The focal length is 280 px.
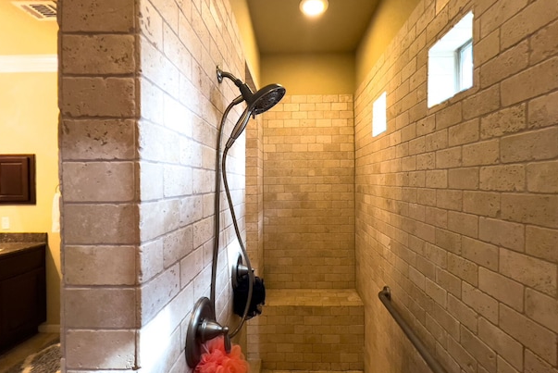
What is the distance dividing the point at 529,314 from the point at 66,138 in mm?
1296

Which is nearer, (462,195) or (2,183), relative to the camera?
(462,195)

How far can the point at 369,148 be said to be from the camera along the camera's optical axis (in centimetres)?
253

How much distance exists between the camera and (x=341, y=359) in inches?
106

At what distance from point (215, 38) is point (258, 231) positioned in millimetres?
1867

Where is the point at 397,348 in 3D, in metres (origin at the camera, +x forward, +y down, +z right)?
(1.79, 1.05, 0.77)

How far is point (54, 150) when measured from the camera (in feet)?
9.29

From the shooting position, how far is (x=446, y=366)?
46.2 inches

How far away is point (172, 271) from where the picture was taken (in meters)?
0.81

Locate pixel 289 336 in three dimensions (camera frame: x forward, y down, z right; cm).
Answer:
(272, 148, 10)

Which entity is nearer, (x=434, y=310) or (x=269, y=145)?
(x=434, y=310)

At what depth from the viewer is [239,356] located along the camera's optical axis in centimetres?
116

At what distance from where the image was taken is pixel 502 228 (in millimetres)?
893

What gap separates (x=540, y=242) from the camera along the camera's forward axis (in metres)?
0.76

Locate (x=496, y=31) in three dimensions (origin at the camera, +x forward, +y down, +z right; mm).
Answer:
(924, -516, 724)

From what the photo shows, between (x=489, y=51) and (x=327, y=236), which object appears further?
(x=327, y=236)

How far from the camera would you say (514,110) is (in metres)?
0.85

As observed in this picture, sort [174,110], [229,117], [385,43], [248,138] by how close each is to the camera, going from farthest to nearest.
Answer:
[248,138] > [385,43] > [229,117] > [174,110]

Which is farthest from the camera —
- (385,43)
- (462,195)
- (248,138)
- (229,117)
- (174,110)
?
(248,138)

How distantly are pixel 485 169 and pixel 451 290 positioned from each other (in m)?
0.53

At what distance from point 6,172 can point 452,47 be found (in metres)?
3.78

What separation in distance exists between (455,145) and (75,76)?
1295 millimetres

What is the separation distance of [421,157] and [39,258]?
347 cm
